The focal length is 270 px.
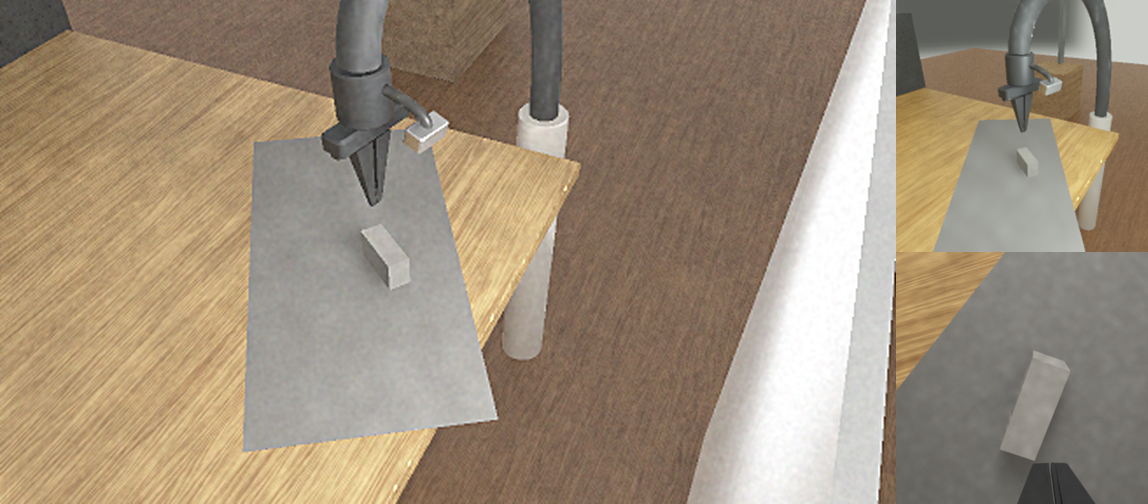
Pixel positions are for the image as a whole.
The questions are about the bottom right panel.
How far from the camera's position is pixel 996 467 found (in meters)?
0.29

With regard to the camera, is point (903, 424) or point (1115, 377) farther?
point (903, 424)

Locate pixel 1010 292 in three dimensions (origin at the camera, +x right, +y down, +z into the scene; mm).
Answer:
(-10, -78, 246)

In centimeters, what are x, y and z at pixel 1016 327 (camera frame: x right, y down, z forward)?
(-0.5, -4.8, 25.3)

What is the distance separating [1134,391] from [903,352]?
9.03 inches

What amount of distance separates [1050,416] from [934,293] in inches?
6.06

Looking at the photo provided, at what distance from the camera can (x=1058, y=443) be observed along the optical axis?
11.00 inches

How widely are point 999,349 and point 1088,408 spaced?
0.351 feet

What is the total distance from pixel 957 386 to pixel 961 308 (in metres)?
0.07

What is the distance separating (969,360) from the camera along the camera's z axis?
0.863 feet

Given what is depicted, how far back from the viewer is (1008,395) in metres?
0.27

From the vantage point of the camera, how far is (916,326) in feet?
0.85

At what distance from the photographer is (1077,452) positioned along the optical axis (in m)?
0.28

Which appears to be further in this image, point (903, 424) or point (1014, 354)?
point (903, 424)

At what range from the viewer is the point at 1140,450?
277mm

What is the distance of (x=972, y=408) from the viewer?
0.28m
